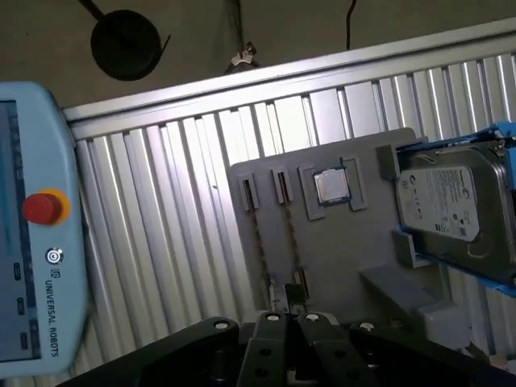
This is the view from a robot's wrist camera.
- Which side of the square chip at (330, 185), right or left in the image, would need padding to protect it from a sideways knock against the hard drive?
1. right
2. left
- 1
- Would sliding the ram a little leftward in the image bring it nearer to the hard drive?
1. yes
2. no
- 2
